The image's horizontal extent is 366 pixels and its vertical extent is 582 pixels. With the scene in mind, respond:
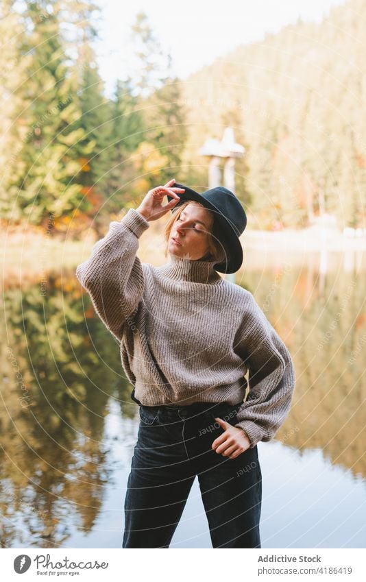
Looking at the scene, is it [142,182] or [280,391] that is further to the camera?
[142,182]

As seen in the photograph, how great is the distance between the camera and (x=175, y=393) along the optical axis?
1492 millimetres

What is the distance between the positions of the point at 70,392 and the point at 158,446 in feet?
12.0

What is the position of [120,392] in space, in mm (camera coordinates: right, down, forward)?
(-474, 775, 4988)

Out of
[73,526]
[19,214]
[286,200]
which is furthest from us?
[19,214]

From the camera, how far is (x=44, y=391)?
203 inches

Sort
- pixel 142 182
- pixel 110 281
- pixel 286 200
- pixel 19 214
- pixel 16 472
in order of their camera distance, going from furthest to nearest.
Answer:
1. pixel 19 214
2. pixel 142 182
3. pixel 286 200
4. pixel 16 472
5. pixel 110 281

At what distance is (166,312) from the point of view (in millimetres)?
1526

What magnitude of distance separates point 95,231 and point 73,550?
5.63 meters

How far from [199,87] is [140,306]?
2049 mm

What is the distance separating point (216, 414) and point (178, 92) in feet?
24.2

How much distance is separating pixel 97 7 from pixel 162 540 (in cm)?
248

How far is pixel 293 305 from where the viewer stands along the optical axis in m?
10.3

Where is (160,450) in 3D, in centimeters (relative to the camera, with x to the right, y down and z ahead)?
(-5, 37, 151)

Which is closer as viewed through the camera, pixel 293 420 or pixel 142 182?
pixel 293 420

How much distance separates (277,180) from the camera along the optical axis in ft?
11.0

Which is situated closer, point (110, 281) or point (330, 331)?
point (110, 281)

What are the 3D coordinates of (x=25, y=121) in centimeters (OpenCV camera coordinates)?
(-220, -237, 915)

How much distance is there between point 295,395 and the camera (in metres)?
4.96

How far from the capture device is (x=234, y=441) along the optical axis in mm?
1504

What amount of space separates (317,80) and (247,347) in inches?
278

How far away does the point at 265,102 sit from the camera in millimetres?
3748

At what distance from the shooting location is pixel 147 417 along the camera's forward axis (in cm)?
155
